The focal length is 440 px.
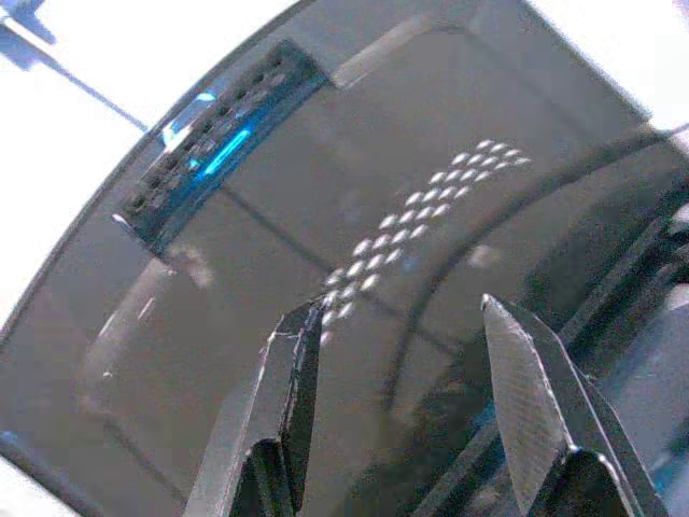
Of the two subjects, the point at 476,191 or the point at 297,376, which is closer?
the point at 297,376

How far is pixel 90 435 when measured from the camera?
26.1 centimetres

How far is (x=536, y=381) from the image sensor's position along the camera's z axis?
0.079 meters

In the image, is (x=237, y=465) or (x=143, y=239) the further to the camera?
(x=143, y=239)

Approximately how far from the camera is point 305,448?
82 mm

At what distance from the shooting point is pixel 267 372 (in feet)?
0.261

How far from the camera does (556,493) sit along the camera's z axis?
0.232ft

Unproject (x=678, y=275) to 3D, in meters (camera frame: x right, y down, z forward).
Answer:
(0.226, 0.015, 0.291)

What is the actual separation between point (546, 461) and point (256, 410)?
0.159 feet

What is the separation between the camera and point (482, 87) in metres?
0.307

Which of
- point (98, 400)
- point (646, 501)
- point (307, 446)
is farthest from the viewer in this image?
point (98, 400)

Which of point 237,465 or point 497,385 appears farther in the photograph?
point 497,385

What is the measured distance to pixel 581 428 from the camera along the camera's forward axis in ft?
0.222

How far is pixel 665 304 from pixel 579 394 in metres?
0.281

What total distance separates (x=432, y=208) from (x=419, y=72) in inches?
3.88

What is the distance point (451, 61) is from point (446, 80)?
0.016 meters

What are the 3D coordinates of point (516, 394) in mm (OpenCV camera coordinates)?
(35, 29, 88)

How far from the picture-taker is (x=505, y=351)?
95 millimetres

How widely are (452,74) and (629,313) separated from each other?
206 mm

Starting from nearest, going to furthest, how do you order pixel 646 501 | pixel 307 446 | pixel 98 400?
pixel 646 501 < pixel 307 446 < pixel 98 400

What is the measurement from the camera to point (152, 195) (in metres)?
0.274

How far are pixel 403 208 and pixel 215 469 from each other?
236mm

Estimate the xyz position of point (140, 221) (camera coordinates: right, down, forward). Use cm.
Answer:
(-12.7, -2.0, 27.2)
